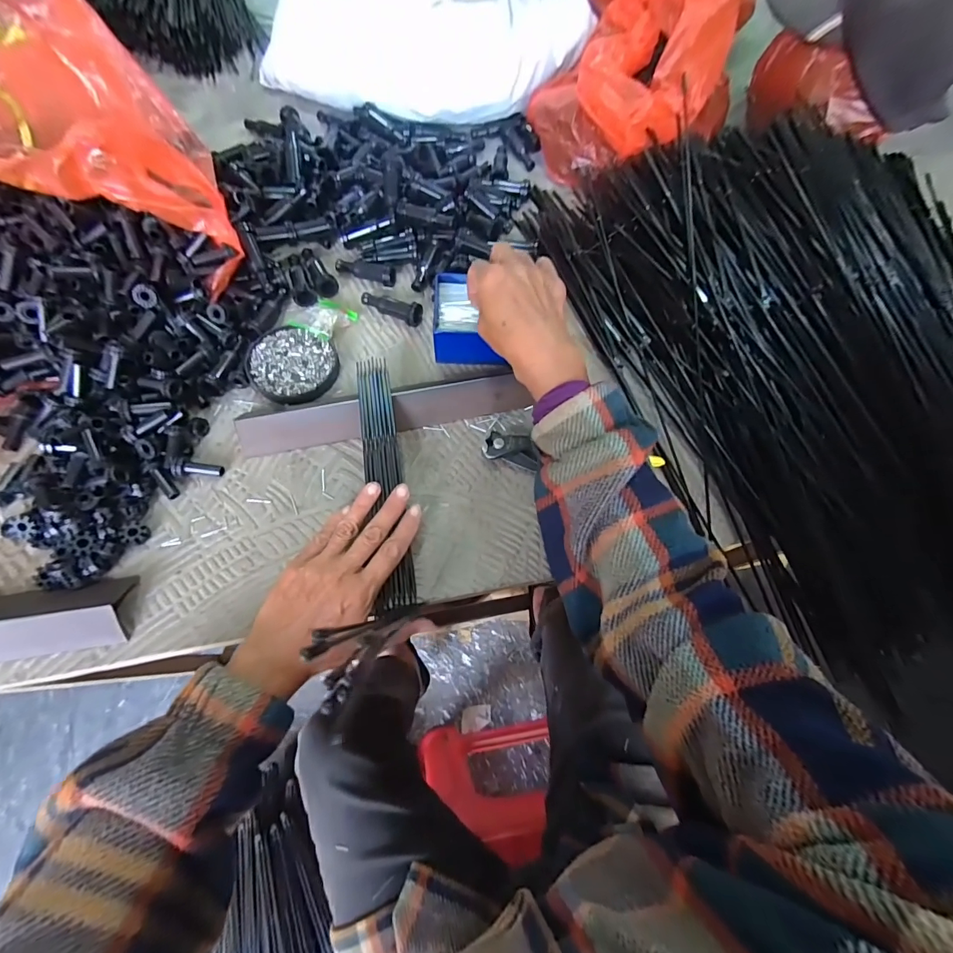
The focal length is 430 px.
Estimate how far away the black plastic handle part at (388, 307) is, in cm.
44.9
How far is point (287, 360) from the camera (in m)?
0.413
